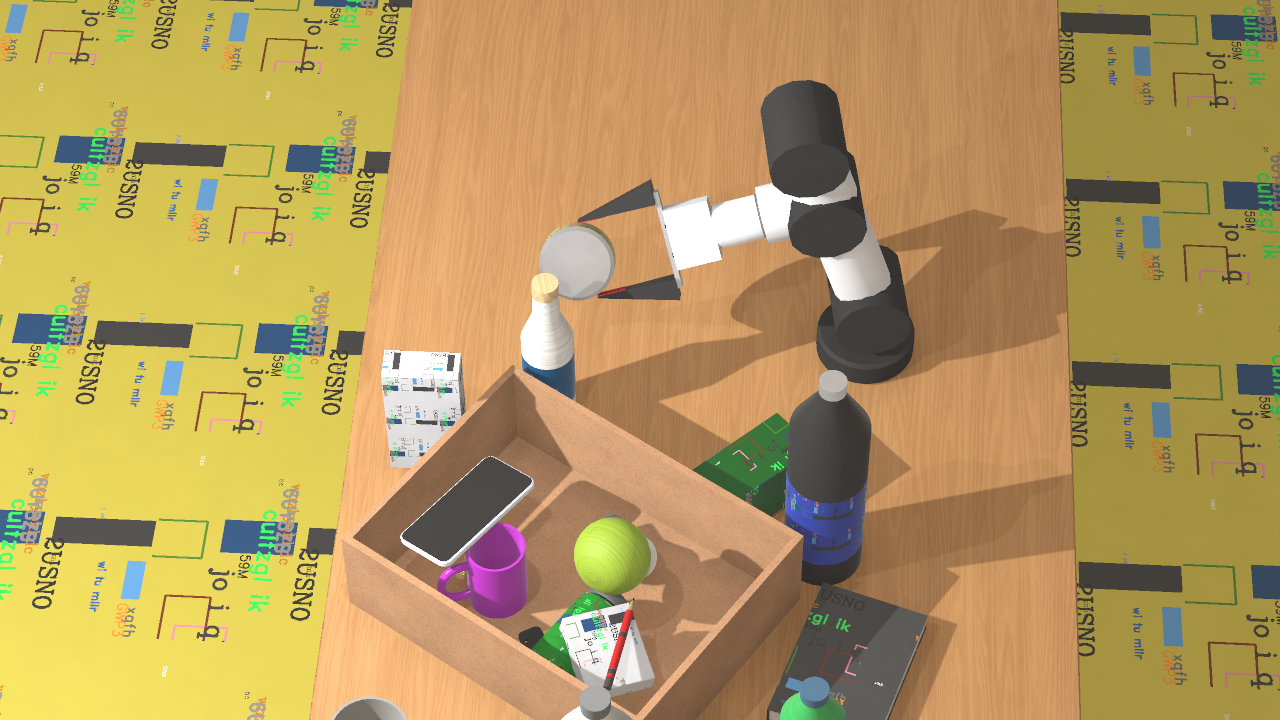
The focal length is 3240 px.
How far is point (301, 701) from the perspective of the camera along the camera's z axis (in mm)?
4402

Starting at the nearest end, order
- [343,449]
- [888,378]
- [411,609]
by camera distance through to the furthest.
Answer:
[411,609] < [888,378] < [343,449]

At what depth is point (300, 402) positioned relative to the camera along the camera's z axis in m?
4.727

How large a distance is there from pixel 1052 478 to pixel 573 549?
554mm

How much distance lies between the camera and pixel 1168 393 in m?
4.728

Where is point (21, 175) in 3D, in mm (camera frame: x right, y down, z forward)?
(-958, -286, 5010)

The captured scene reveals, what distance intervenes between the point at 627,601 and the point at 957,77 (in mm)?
904

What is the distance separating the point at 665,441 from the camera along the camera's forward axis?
3730mm

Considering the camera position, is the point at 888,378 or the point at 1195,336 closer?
the point at 888,378

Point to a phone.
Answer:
(467,511)

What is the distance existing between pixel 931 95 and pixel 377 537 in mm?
988

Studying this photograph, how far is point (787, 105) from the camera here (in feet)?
11.488

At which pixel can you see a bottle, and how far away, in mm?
(548, 339), 3620 mm

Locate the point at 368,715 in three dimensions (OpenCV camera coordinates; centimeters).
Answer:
(-28.6, 37.5, 341.4)

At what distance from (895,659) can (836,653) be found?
6.4cm

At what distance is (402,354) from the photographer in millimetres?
3596

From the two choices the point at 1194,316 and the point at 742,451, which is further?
the point at 1194,316

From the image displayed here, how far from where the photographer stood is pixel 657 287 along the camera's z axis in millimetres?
3635

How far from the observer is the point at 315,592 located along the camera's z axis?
4.515 meters
